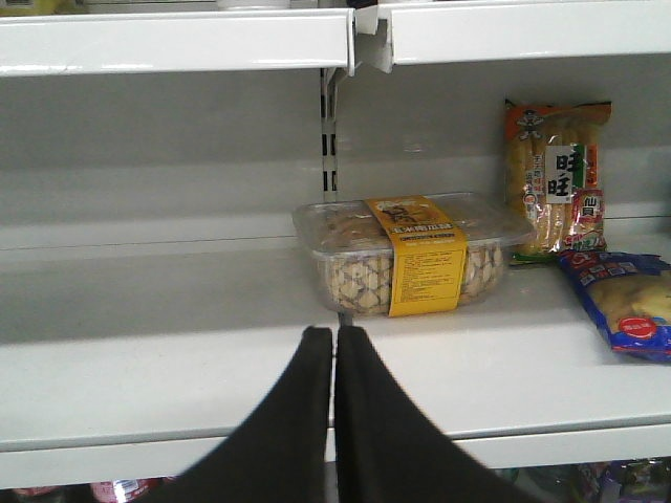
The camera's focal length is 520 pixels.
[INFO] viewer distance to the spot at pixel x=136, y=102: 65 cm
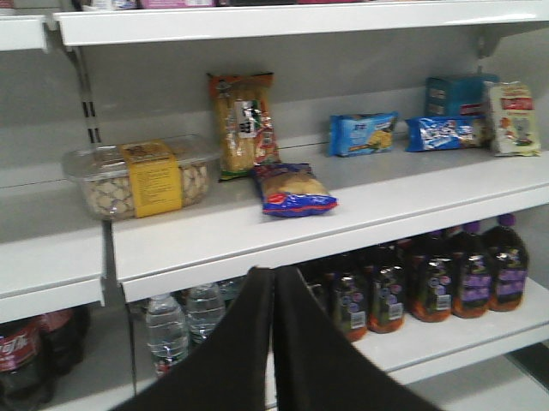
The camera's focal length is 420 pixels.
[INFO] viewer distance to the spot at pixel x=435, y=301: 86 cm
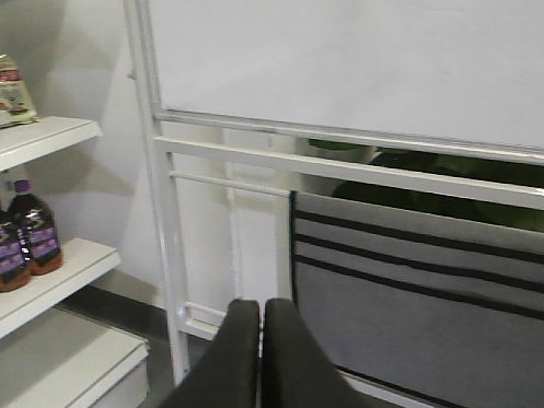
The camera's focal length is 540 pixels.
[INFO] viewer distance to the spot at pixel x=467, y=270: 73 cm
